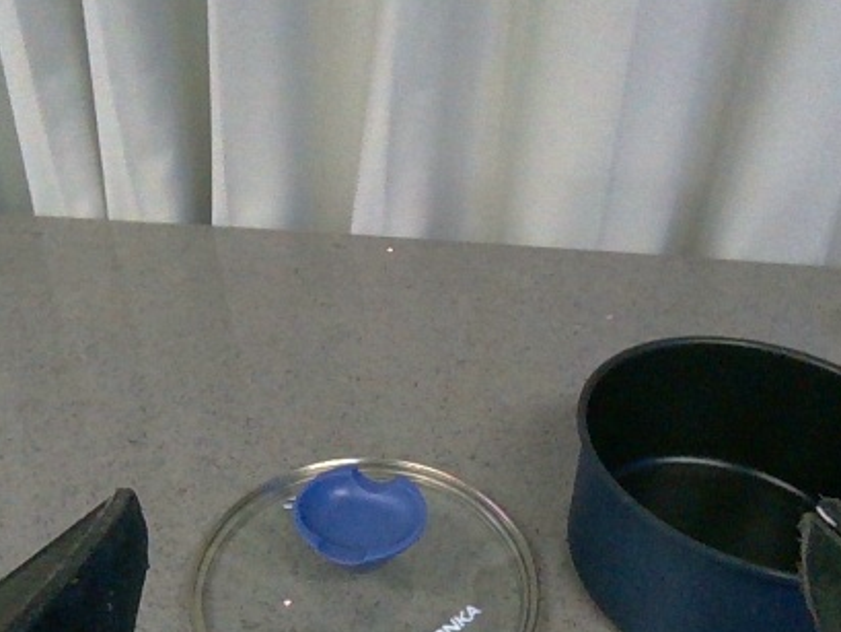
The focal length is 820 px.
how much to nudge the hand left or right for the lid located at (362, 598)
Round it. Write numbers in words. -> left by two centimetres
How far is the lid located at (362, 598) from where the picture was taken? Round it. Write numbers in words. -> forty centimetres
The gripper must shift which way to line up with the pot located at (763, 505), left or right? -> right
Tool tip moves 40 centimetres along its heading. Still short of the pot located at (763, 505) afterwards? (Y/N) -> N
